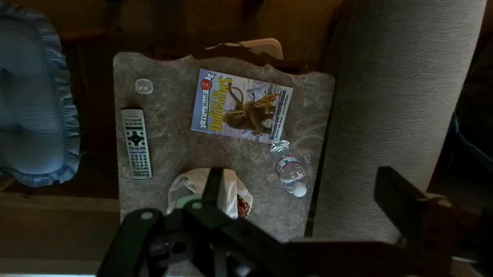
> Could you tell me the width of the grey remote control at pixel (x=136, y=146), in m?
0.051 meters.
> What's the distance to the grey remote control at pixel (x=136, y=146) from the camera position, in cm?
69.8 centimeters.
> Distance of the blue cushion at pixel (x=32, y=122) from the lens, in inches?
30.6 inches.
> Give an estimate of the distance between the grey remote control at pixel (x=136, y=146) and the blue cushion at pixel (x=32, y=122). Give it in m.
0.332 meters.
